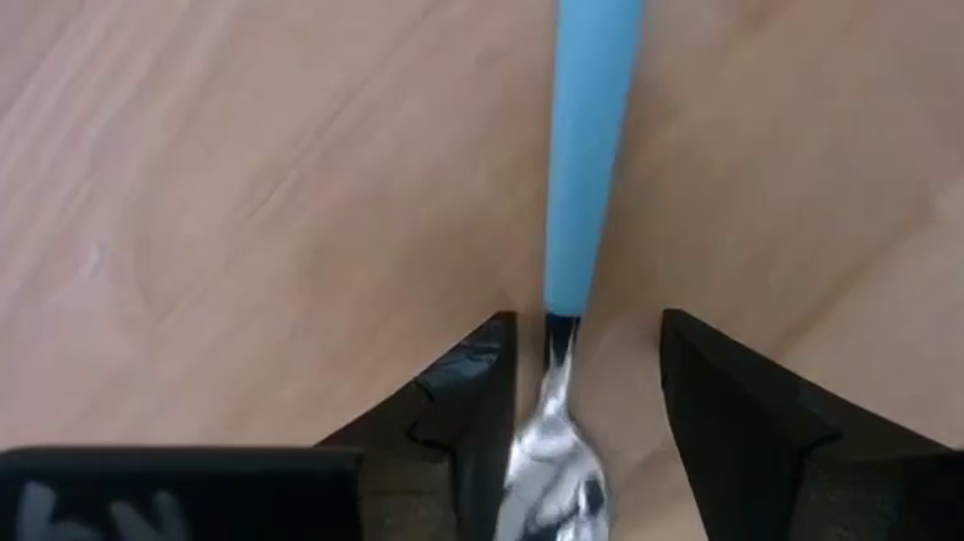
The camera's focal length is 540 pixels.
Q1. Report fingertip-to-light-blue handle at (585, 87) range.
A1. Something like 49 millimeters.

